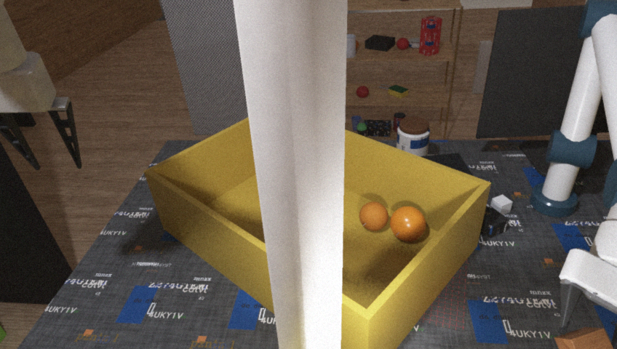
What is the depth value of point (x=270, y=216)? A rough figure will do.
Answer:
30 cm
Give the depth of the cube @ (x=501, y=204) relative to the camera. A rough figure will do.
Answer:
98 cm
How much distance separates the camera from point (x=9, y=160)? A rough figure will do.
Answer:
143 cm
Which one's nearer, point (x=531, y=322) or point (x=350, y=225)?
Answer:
point (x=531, y=322)
